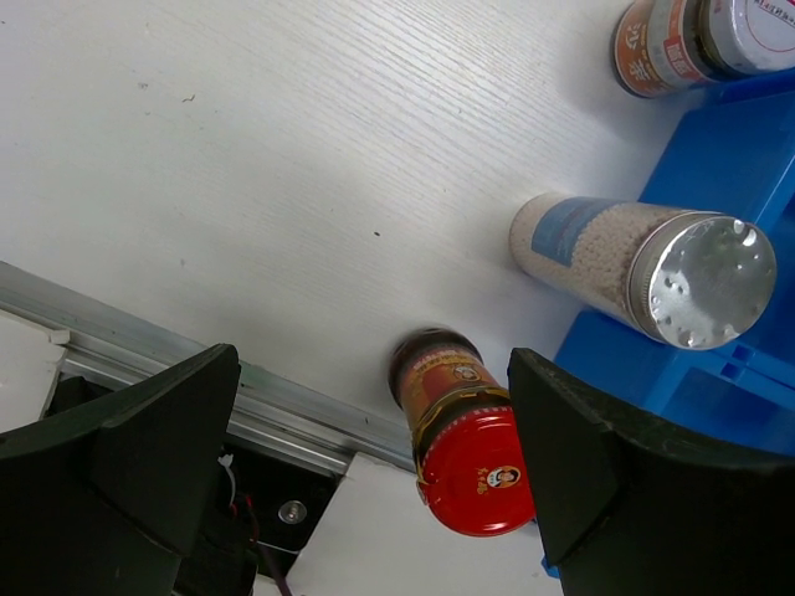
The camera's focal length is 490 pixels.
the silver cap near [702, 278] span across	0.06 m.
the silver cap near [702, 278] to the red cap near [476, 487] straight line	0.13 m.
